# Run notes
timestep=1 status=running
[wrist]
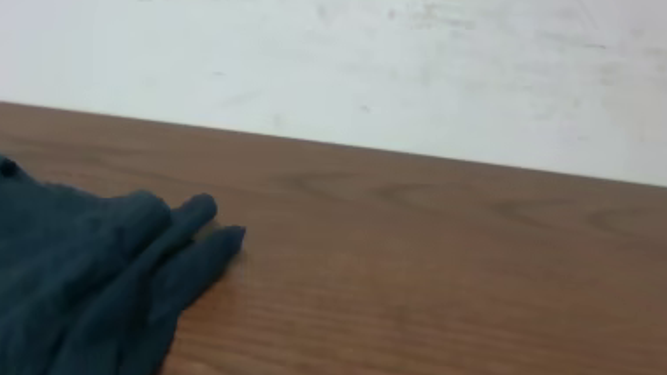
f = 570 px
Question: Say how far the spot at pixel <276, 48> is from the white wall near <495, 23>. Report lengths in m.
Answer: 0.208 metres

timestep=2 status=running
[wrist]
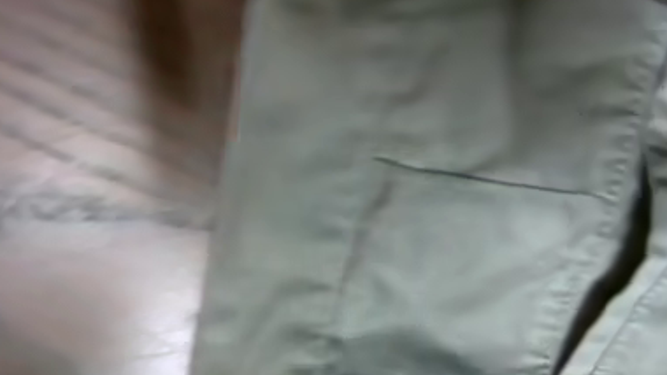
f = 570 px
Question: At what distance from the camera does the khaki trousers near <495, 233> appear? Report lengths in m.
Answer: 0.172 metres

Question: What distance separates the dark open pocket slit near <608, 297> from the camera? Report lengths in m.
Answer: 0.189 metres

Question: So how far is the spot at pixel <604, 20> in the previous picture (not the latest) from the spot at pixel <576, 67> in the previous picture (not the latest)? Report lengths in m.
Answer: 0.048 metres

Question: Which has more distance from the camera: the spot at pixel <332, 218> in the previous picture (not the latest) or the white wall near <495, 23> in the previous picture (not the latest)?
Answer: the white wall near <495, 23> in the previous picture (not the latest)

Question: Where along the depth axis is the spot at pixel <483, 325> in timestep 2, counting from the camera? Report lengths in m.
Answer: 0.184 metres

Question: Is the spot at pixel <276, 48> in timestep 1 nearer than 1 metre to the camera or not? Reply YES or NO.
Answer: YES

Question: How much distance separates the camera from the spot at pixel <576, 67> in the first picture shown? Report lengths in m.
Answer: 0.556 metres

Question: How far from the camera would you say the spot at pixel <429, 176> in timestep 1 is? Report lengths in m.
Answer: 0.563 metres

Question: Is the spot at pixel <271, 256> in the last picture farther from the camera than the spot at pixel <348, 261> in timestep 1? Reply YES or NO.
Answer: NO

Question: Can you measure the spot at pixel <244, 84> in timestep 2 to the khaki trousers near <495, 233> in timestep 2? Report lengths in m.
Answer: 0.086 metres

